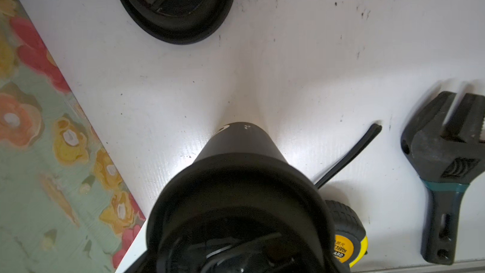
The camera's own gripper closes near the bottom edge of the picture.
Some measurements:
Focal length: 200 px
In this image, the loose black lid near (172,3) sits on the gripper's left.
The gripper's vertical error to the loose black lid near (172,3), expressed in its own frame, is 108mm up.
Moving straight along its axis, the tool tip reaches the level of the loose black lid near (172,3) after 106mm.
